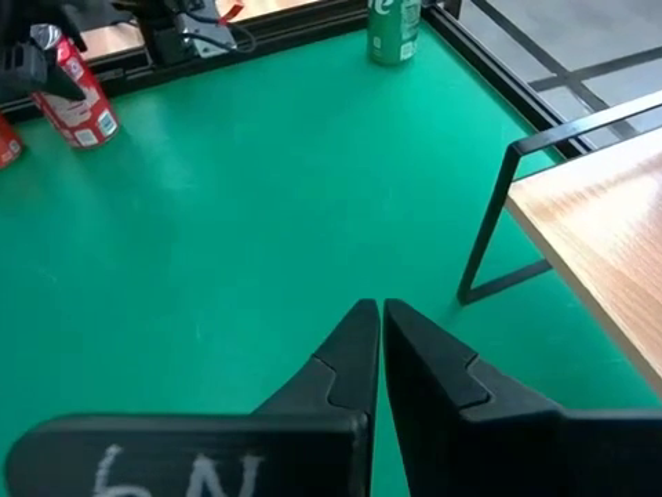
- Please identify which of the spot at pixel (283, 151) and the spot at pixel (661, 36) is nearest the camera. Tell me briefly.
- The spot at pixel (283, 151), I think.
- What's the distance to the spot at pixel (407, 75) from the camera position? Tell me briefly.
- Somewhere near 22.7 in.
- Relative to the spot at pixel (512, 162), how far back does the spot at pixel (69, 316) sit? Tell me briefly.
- Approximately 6.0 in.
